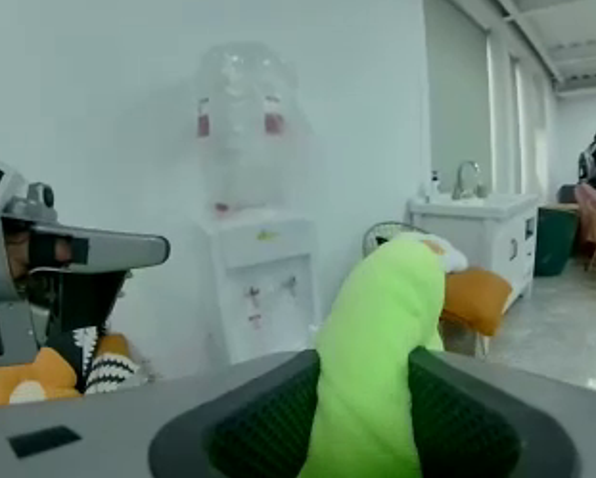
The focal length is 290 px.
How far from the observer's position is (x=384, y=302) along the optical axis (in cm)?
10.2

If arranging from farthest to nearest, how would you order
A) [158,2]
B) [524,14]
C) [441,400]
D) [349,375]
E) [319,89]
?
[524,14] → [319,89] → [158,2] → [349,375] → [441,400]

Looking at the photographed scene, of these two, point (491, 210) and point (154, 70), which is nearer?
point (154, 70)

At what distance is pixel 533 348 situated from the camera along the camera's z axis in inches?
47.60

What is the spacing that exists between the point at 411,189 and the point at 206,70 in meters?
1.184

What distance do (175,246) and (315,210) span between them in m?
0.542

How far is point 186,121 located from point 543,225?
8.440ft

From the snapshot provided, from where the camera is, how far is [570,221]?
1.731 metres

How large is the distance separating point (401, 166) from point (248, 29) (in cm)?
98.5

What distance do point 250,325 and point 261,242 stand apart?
0.774 feet

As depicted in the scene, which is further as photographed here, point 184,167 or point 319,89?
point 319,89

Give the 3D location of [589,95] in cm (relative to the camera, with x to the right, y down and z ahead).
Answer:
(475.1, -236.1, 292.9)

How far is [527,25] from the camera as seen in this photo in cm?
211.6

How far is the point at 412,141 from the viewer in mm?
1461

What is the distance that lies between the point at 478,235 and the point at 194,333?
4.091 feet

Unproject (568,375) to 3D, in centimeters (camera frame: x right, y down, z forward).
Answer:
(121.1, 69.4, 93.9)

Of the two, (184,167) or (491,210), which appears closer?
(184,167)

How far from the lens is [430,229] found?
1405 millimetres

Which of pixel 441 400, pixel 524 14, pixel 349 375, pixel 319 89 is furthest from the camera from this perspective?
pixel 524 14

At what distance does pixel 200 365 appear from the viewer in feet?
3.321

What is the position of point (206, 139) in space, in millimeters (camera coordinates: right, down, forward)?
(-257, -264, 771)

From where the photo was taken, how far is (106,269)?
0.696ft

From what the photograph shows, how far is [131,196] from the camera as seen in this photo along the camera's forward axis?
2.740 ft
